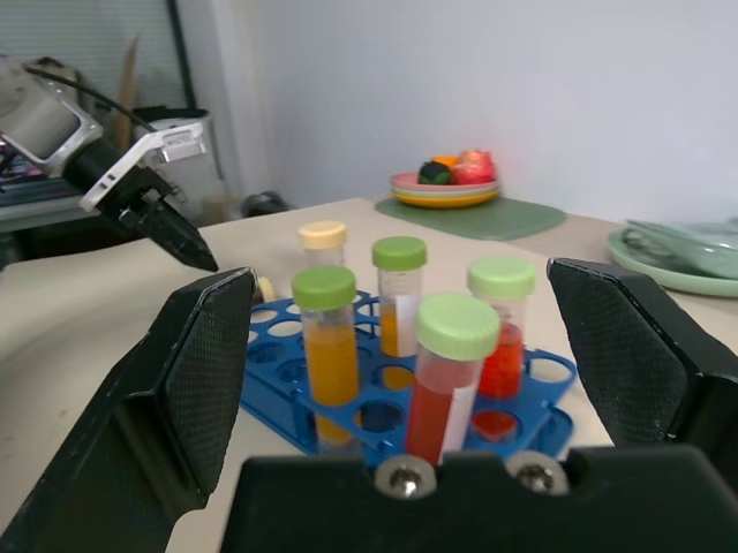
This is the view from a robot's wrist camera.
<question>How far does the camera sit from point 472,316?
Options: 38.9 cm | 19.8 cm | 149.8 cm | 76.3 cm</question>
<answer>19.8 cm</answer>
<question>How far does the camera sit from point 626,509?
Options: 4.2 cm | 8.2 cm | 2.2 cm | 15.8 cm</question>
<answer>4.2 cm</answer>
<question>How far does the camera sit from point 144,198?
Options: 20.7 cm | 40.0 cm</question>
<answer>40.0 cm</answer>
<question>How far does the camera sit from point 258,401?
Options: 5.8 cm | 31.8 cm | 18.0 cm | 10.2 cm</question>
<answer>31.8 cm</answer>
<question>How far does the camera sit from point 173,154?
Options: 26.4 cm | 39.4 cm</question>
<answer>39.4 cm</answer>
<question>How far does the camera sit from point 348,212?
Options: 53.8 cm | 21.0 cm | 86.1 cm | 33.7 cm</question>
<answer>86.1 cm</answer>
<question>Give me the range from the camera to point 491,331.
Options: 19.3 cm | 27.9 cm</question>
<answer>19.3 cm</answer>
